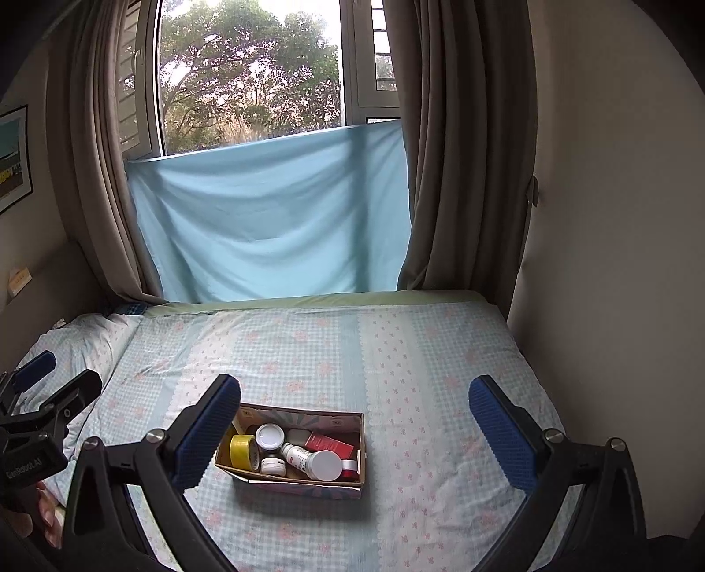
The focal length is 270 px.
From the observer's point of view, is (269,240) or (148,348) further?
(269,240)

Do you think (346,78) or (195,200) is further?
(195,200)

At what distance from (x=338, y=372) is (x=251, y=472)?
37.7 cm

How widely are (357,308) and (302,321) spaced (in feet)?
0.652

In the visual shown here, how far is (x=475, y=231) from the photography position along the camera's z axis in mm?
912

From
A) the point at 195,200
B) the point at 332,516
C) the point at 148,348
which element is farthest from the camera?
the point at 195,200

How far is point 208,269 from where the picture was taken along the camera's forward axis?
1194 mm

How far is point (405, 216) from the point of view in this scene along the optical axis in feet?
3.595

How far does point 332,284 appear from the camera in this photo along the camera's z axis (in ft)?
4.171

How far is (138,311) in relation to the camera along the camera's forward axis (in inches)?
38.62

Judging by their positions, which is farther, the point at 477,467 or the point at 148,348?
the point at 148,348

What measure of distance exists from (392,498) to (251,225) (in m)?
1.097

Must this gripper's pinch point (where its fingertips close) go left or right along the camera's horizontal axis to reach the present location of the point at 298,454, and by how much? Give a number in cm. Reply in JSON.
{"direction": "left", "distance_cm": 11.9}

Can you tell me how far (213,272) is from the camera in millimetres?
1203

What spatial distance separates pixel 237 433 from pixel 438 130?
39.58 inches

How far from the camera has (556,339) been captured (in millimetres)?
741

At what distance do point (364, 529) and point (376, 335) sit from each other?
0.581 metres

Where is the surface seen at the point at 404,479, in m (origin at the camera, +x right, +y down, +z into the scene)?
(0.116, 0.400, 0.499)

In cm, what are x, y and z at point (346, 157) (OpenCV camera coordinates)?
(-2.0, -55.4, 94.1)

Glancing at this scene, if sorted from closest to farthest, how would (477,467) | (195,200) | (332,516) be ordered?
1. (332,516)
2. (477,467)
3. (195,200)

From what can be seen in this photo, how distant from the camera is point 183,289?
1277 mm

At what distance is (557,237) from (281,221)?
1066 millimetres

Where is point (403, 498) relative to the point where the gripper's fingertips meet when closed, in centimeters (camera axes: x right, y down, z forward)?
(11.0, 39.0, 32.9)

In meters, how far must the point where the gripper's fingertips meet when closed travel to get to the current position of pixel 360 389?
0.612

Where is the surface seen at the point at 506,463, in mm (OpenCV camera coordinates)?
(59, 63, 77)

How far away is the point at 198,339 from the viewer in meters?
0.875

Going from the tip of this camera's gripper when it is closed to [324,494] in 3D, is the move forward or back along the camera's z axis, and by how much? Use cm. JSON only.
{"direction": "forward", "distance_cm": 33.3}
